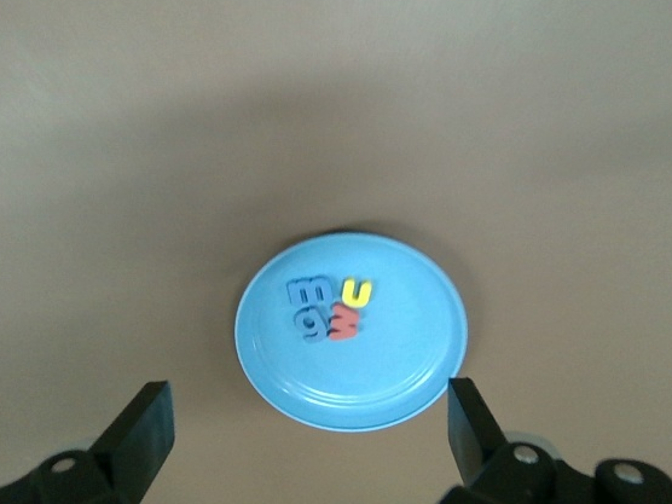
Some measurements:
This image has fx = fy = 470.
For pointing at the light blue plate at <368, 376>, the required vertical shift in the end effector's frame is down.
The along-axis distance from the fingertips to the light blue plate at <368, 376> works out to 24.9cm.
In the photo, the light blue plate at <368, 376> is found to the right of the gripper.
